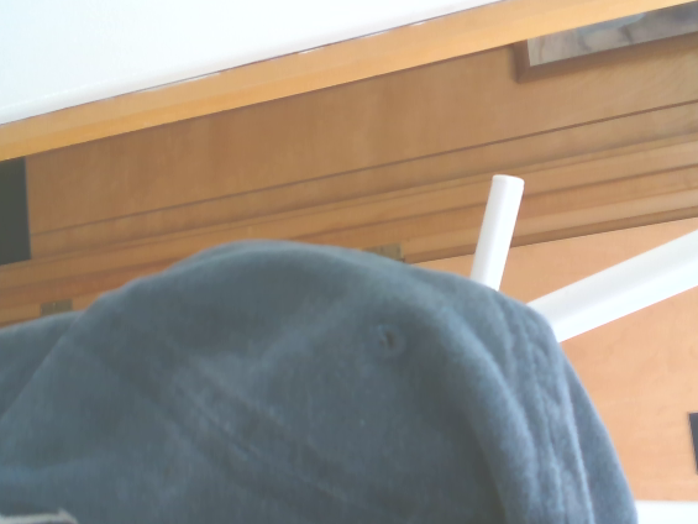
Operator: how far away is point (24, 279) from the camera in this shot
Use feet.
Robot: approximately 6.8 feet
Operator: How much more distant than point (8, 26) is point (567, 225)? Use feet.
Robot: approximately 3.4 feet
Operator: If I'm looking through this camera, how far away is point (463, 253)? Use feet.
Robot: approximately 5.6 feet
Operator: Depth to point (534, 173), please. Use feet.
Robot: approximately 5.5 feet
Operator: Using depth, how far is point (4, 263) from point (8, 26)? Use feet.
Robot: approximately 5.6 feet
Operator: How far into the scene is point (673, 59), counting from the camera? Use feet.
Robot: approximately 5.6 feet
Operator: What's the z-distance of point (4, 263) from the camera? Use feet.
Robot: approximately 7.0 feet
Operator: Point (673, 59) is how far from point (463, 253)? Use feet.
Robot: approximately 2.1 feet
